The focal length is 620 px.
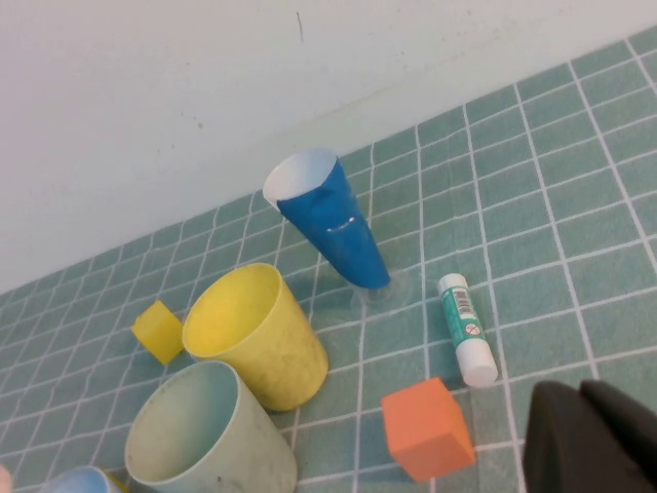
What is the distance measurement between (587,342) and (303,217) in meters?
0.177

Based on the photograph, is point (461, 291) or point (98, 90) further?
point (98, 90)

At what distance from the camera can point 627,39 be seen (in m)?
0.513

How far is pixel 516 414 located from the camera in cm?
33.5

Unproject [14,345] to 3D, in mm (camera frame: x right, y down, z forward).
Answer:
(-328, 97, 672)

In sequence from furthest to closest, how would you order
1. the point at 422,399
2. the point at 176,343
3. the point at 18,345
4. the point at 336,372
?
the point at 18,345 > the point at 176,343 > the point at 336,372 > the point at 422,399

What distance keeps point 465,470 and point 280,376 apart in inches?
4.81

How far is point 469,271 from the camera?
1.387ft

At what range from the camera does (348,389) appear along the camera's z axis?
1.320 feet

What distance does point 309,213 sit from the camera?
1.235 ft

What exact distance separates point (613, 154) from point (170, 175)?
414 mm

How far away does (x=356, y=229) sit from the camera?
39.8 centimetres

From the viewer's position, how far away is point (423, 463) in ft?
1.055

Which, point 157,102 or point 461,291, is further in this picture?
point 157,102

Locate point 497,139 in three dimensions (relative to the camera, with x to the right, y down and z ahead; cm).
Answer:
(14.4, -9.5, 50.8)

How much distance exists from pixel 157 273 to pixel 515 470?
1.376 ft

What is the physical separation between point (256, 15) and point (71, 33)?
16.5 centimetres

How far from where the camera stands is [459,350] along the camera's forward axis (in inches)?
14.25

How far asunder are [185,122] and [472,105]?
0.269 metres

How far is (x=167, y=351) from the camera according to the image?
51.4 cm

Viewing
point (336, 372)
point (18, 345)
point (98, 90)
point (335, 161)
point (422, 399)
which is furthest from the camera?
point (18, 345)

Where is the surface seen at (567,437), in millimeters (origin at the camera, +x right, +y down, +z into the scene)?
(36, 26, 91)
